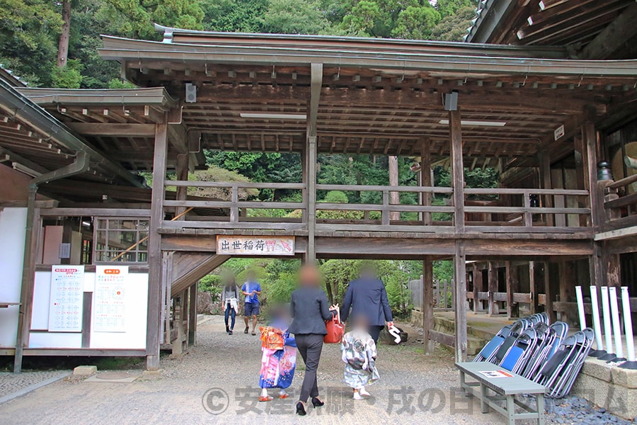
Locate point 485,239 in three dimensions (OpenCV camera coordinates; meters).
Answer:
(2.97, 0.49, 8.26)

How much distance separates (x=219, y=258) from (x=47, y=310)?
290 cm

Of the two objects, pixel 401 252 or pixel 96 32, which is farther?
pixel 96 32

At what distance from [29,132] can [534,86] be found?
7.93 metres

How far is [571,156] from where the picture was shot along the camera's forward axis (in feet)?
36.4

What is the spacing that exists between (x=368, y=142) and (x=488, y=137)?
9.03 feet

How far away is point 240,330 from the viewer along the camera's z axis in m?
13.9

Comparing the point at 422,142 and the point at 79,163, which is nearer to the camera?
the point at 79,163

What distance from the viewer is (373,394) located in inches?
242

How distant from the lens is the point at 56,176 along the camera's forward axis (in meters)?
8.05

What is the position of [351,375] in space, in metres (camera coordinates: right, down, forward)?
(0.41, 2.03, 5.80)

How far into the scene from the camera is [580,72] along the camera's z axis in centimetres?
739

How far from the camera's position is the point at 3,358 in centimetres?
827

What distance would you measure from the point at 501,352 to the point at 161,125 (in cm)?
657

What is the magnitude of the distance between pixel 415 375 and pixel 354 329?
239cm

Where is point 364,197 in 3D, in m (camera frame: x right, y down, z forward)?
(2.83, -0.89, 28.31)

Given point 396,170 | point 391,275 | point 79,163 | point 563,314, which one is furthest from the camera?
point 396,170

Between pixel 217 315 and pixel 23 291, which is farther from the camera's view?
pixel 217 315

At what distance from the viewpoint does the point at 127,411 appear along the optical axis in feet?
17.6

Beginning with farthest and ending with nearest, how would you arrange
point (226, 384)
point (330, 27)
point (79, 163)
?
point (330, 27) → point (79, 163) → point (226, 384)

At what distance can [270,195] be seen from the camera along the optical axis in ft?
91.4

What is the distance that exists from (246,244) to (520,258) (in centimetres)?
570

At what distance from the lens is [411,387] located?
6.70 m
